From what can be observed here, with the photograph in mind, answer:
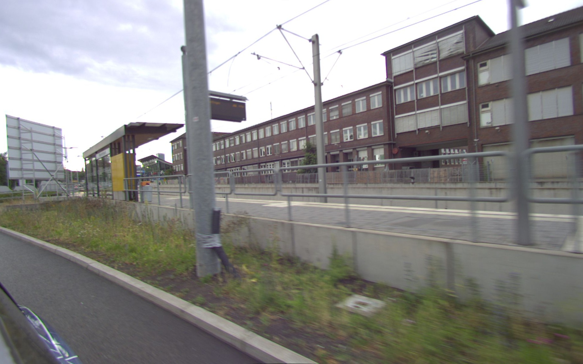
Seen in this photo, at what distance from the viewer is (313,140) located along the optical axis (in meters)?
52.8

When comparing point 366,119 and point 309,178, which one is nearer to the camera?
point 366,119

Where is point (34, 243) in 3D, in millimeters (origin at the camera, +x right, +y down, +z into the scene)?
(-6456, 1558, 7749)

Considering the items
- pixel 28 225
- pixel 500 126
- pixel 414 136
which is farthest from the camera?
pixel 414 136

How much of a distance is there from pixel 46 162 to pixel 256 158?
5130 cm

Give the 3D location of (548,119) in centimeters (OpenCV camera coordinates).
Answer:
(2461, -564, 2851)

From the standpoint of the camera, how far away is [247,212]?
18.2 ft

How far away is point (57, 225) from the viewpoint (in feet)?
31.8

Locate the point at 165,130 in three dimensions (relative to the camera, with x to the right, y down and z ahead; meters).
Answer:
(-5.40, -2.18, 13.43)

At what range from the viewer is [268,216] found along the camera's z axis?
225 inches

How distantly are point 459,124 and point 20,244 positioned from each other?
39133 mm

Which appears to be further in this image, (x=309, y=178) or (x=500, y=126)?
(x=309, y=178)

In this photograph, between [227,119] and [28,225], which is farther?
[28,225]

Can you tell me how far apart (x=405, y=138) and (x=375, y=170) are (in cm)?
590

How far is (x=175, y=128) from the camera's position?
13.8 m

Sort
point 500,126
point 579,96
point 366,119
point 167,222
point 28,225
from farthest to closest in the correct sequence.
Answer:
point 366,119 → point 500,126 → point 579,96 → point 28,225 → point 167,222

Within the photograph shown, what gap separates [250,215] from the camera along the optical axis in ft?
18.4

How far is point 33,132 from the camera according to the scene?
15845 mm

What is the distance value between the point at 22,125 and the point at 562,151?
41.0m

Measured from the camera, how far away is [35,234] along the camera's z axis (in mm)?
8932

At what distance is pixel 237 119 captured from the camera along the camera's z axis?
9.03m

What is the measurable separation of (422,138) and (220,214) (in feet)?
123

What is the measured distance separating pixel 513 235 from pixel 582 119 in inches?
1341
